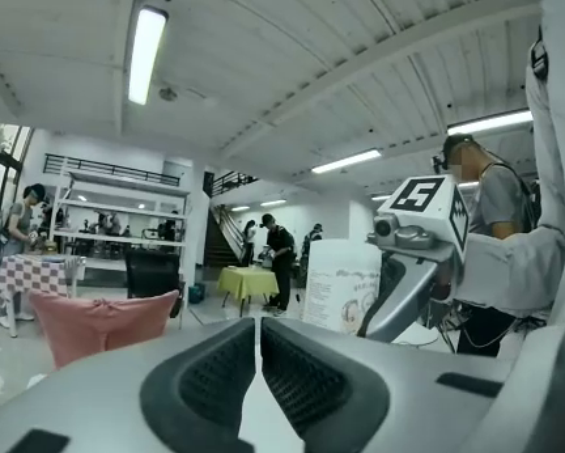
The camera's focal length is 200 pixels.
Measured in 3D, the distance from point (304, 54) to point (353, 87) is 2.6 feet.
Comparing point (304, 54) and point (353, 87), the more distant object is point (353, 87).
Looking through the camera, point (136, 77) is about 4.4 feet away.
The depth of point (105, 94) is 6.0 feet.
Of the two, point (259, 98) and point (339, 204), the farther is point (339, 204).
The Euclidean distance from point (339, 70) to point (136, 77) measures 6.9 feet.
